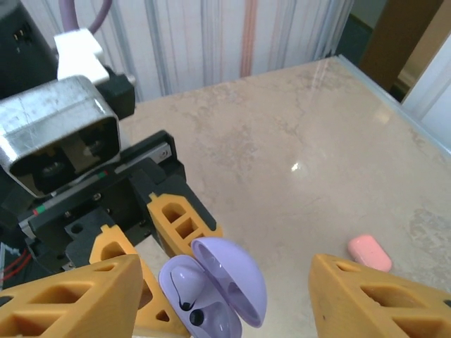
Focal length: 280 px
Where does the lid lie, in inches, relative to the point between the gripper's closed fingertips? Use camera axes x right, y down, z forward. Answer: (0.2, 0.4, 0.9)
